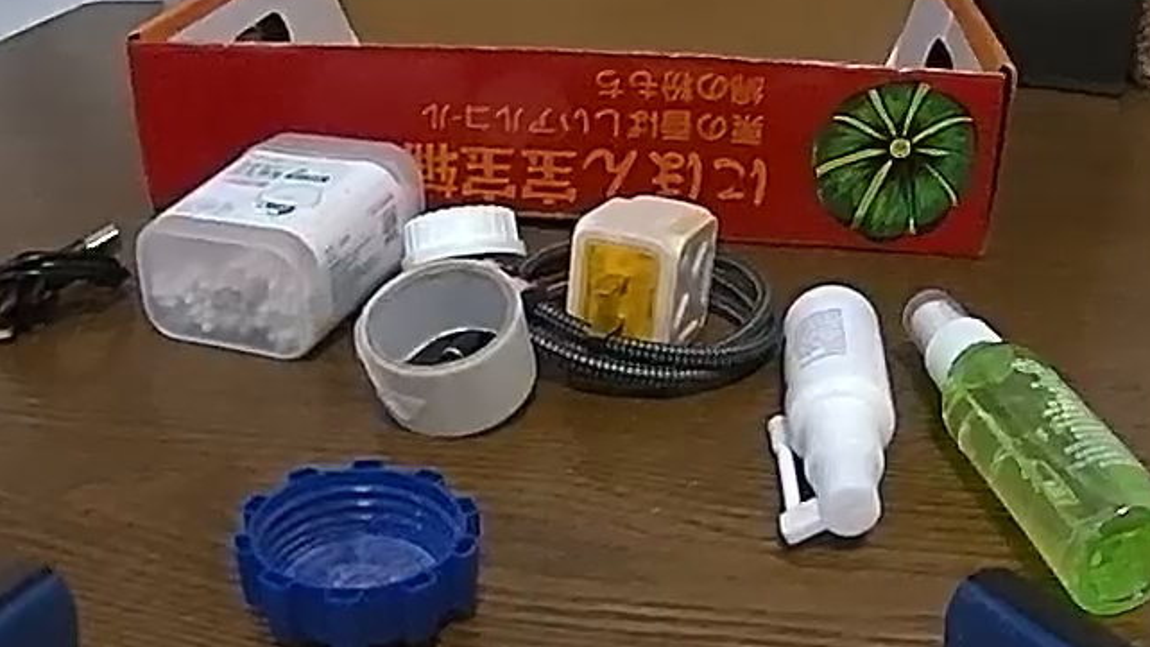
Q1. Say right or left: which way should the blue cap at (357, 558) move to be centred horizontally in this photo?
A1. Right.

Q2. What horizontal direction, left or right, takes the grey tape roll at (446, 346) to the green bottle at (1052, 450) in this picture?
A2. Right.

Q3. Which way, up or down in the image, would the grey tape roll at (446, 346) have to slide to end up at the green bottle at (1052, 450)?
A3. Down.

